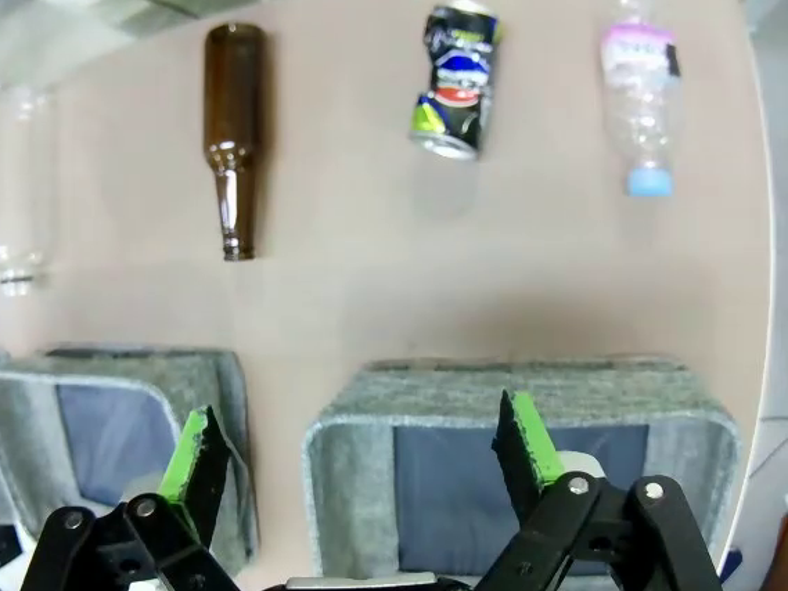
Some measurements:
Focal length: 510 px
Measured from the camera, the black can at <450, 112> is 14.0 in away.
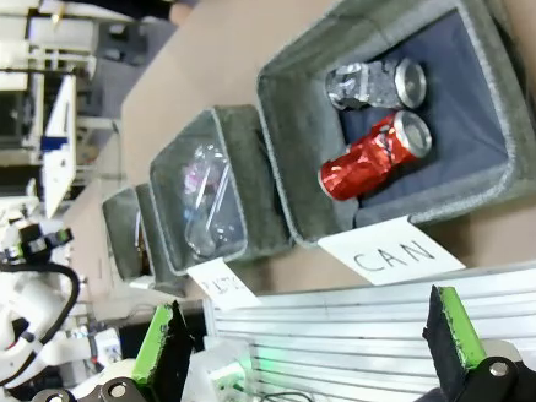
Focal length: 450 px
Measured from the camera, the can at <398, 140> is 16.6 in away.
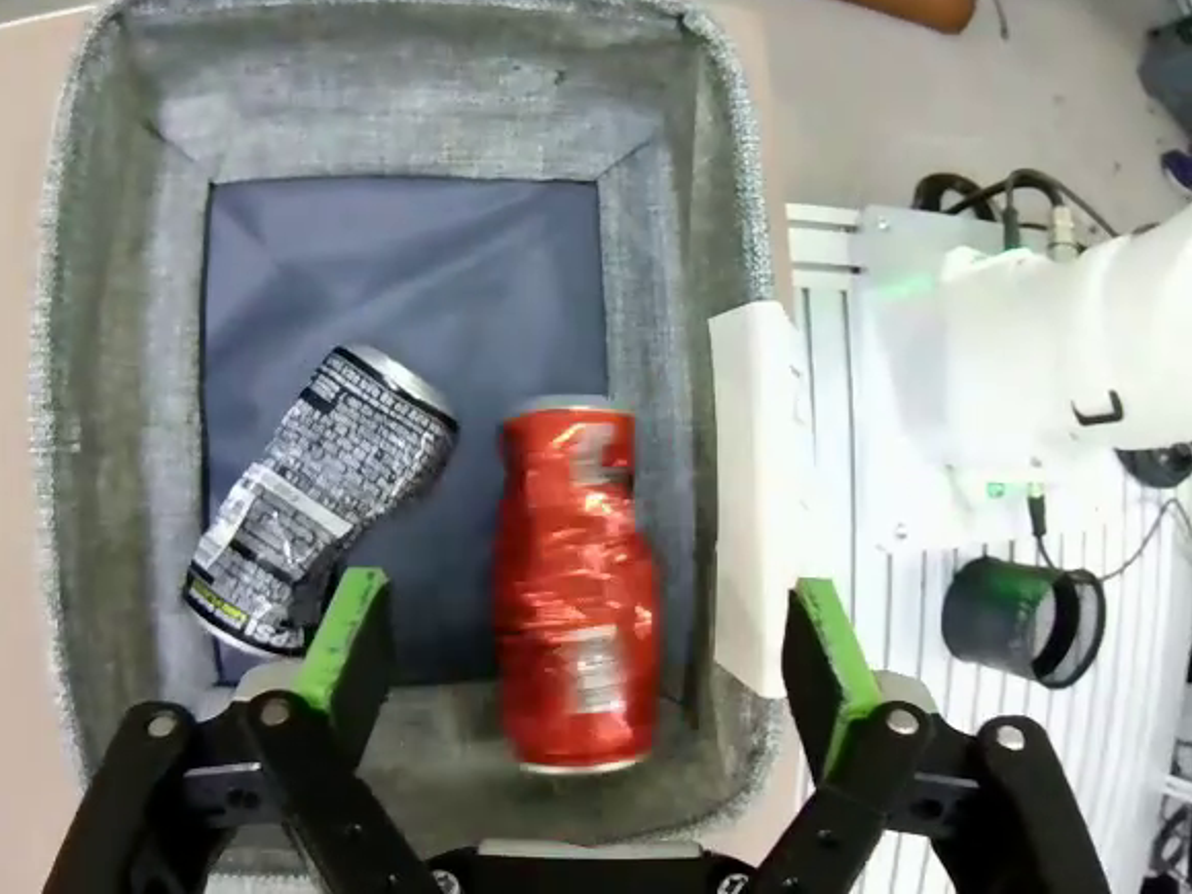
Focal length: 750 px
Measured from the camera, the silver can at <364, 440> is 9.8 in away.
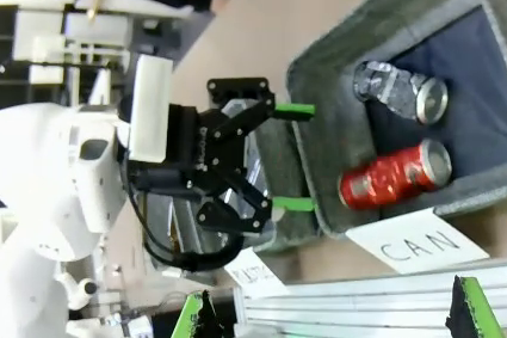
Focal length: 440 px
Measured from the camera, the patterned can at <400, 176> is 18.0 in away.
